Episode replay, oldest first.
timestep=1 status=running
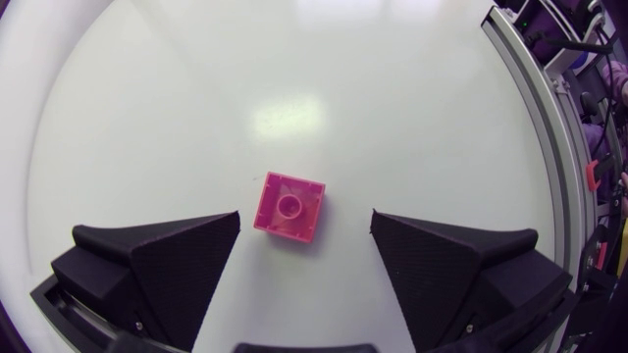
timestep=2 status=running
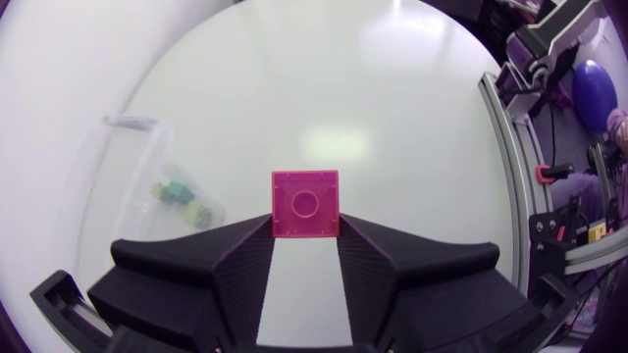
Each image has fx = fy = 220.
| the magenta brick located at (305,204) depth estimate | 109 mm |
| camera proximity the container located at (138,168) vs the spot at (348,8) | the container located at (138,168) |
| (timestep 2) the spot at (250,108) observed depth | 378 mm |
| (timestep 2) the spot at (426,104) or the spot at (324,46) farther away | the spot at (324,46) |
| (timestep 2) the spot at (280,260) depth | 259 mm |
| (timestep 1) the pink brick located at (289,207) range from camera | 119 mm |
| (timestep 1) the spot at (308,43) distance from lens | 169 mm |
